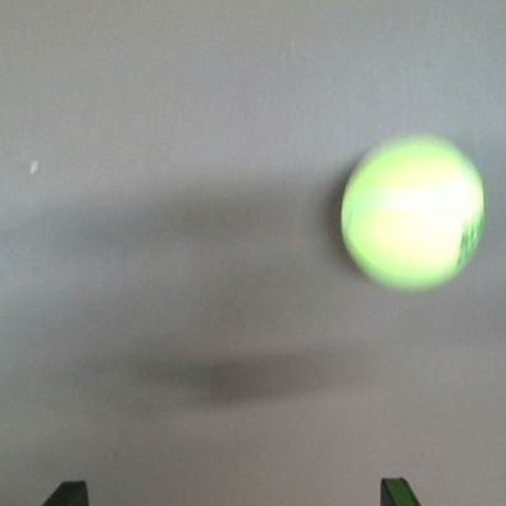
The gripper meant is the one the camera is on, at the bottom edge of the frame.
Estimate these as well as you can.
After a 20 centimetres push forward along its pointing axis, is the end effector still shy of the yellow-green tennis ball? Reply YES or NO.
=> NO
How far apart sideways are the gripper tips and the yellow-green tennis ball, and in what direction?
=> right 7.8 centimetres
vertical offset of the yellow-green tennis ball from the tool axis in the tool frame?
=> up 10.4 centimetres
